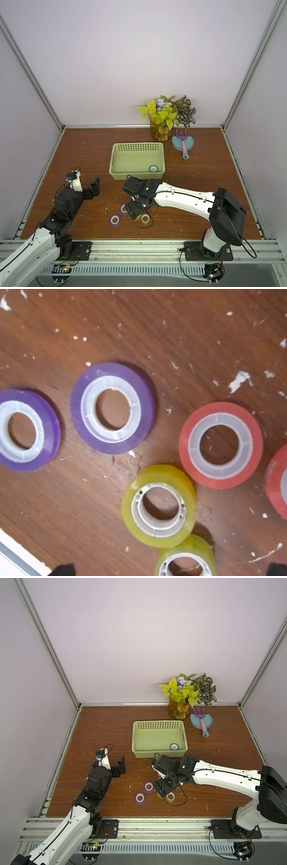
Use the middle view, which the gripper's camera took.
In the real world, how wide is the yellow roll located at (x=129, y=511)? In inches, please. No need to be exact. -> 2 inches
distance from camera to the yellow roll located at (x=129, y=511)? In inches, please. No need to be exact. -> 6 inches
